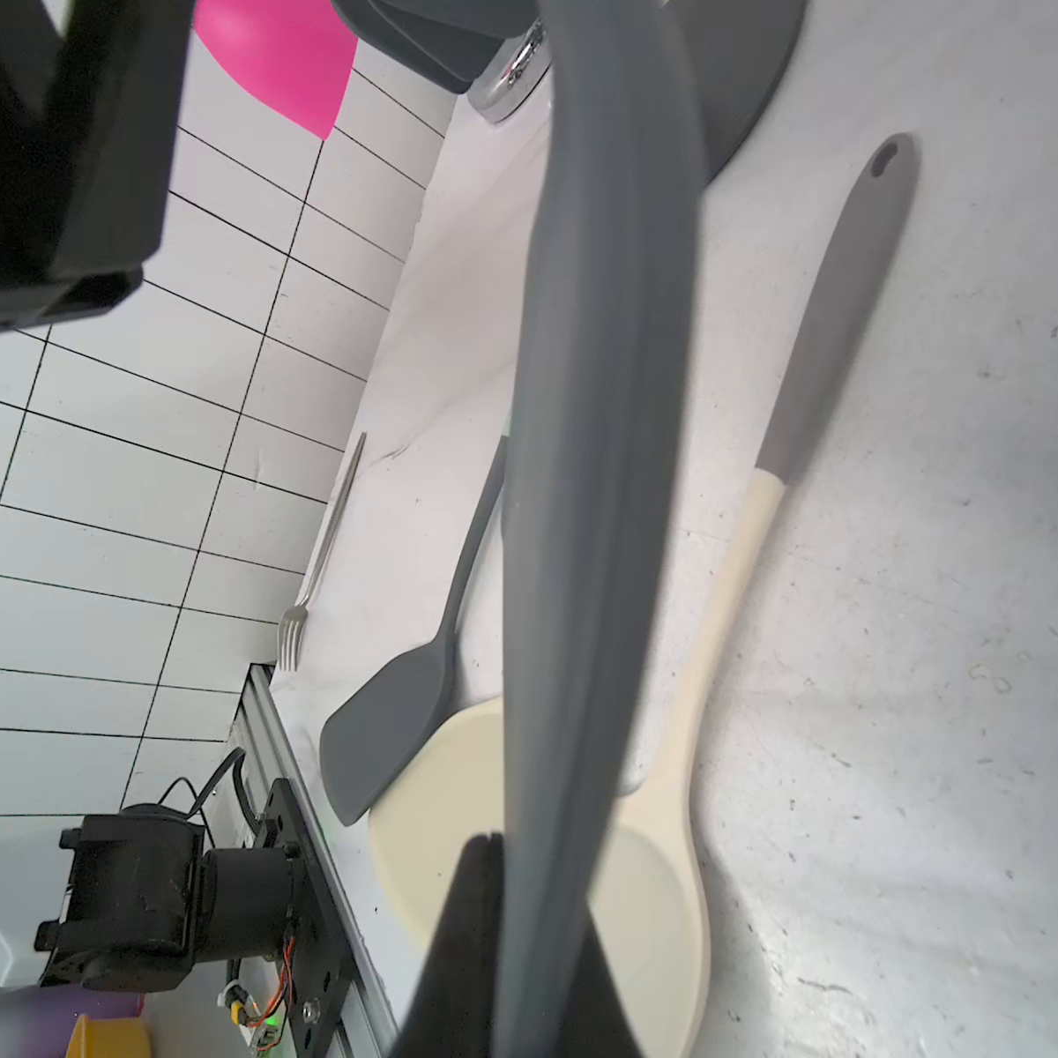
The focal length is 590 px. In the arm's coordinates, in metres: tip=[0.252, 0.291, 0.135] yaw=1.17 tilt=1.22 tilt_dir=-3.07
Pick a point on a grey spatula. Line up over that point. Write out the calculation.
Grey spatula: at (379, 729)
Spot straight below the gripper: (856, 882)
Error right in the image ≈ -0.236 m
Error up in the image ≈ 0.074 m
Image right, in the arm's axes = (cos(yaw), sin(yaw)) = (cos(1.17), sin(1.17)) = (0.390, 0.921)
Image up, in the arm's axes = (-sin(yaw), cos(yaw)) = (-0.921, 0.390)
Move = error right × image right + error up × image up = -0.236 × (0.390, 0.921) + 0.074 × (-0.921, 0.390) = (-0.160, -0.188) m
Target = tip + move = (0.252, 0.291) + (-0.160, -0.188) = (0.092, 0.103) m
Length of the move = √((-0.160)² + (-0.188)²) = 0.247 m
Lined up before the move (within 0.02 m)? 0.247 ≥ 0.02, so no
